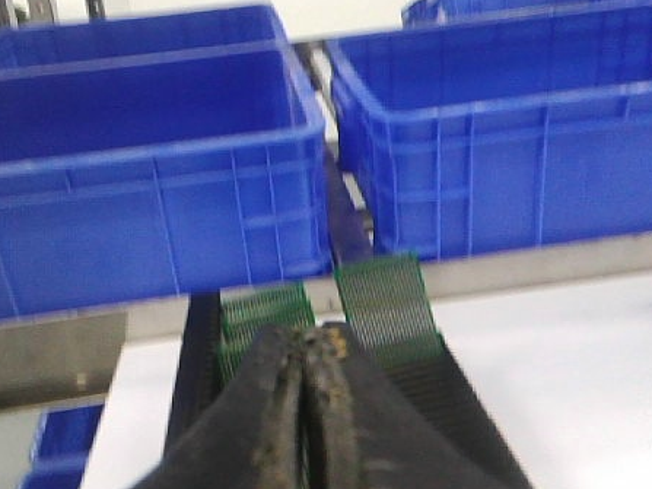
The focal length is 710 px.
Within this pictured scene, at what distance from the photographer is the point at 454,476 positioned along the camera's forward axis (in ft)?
0.25

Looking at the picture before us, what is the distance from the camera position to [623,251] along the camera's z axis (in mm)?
670

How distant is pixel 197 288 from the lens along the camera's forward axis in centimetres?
63.9

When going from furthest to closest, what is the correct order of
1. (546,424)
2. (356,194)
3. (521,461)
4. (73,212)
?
1. (356,194)
2. (73,212)
3. (546,424)
4. (521,461)

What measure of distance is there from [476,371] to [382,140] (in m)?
0.20

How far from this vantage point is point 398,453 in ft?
0.26

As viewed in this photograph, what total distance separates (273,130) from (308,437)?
31.32 inches

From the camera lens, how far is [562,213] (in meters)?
0.66

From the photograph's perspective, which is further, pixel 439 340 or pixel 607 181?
pixel 607 181

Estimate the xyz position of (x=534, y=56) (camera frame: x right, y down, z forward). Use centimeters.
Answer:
(26.0, -23.5, 89.5)

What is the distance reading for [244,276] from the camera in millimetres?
640

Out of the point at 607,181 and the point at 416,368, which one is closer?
the point at 416,368

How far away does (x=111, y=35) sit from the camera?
1.10 meters

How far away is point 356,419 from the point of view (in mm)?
87

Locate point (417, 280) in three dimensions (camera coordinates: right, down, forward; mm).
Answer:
(64, 25, 504)

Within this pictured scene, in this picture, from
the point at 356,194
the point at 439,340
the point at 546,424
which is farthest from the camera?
the point at 356,194

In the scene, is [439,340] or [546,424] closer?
[546,424]

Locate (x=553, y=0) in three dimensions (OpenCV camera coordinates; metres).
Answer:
(0.582, -0.624, 1.834)

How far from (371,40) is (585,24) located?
268 mm

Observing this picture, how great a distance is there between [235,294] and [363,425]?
0.56 m

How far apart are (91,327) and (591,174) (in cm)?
46.1

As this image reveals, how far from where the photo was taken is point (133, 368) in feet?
1.95

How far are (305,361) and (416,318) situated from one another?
40.0 cm
